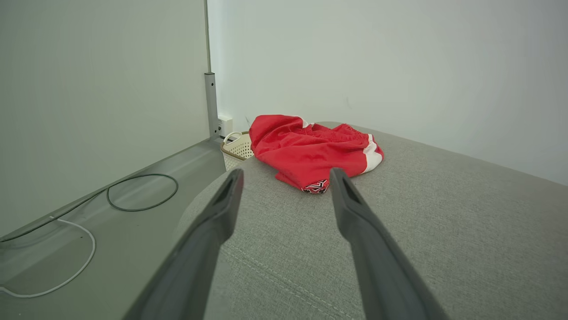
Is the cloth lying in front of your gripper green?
No, it's red and white.
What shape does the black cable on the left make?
It curves into a rounded loop.
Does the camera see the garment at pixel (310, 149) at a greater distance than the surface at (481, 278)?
yes
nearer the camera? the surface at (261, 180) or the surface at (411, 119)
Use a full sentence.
When the surface at (261, 180) and the surface at (411, 119) are compared by distance to the camera, the closer is the surface at (261, 180).
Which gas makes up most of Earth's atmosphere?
Nitrogen.
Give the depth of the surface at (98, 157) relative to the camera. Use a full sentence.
In camera coordinates, the surface at (98, 157) has a depth of 24.5 inches.
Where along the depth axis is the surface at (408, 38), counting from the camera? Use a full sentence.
Measured from the camera, the surface at (408, 38) is 22.4 inches away.
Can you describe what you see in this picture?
A crumpled piece of fabric lies on a grey surface beyond two dark gripper fingers, with pale walls behind it and loose cables on the left.
